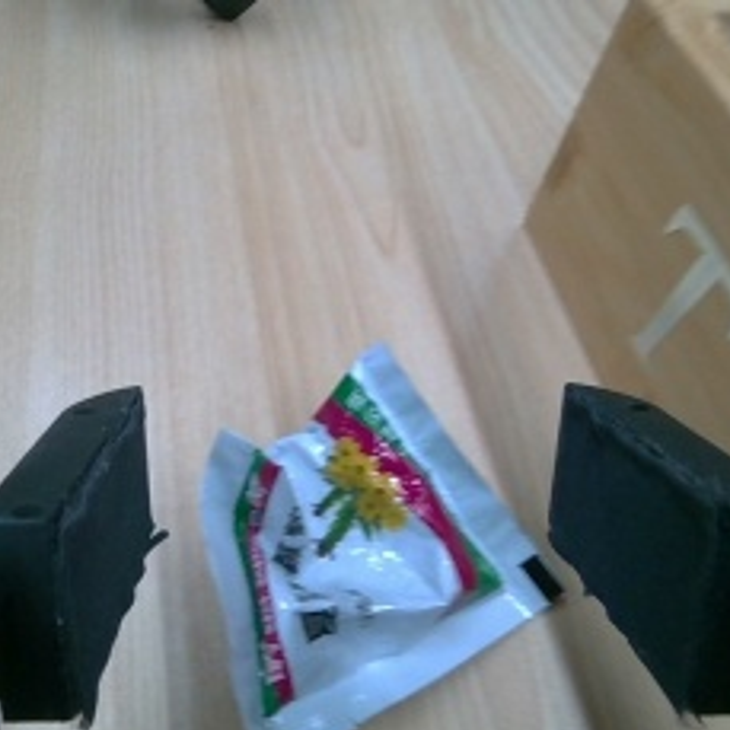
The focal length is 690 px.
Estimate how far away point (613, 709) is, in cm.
14.4
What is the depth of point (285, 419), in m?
0.176
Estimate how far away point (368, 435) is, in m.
0.152
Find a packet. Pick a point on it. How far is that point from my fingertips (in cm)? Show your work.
Where the fingertips would meet: pixel (346, 435), depth ~ 11.2 cm
Packet: pixel (380, 572), depth ~ 14.3 cm
Ahead = object depth - fingertip depth = 14.3 - 11.2 = 3.1 cm
Right of the fingertips ~ 1.0 cm
Down from the fingertips ~ 3.1 cm
Distance = sqrt(ahead**2 + right**2 + down**2) = sqrt(3.1**2 + 1.0**2 + 3.1**2) = 4.5 cm
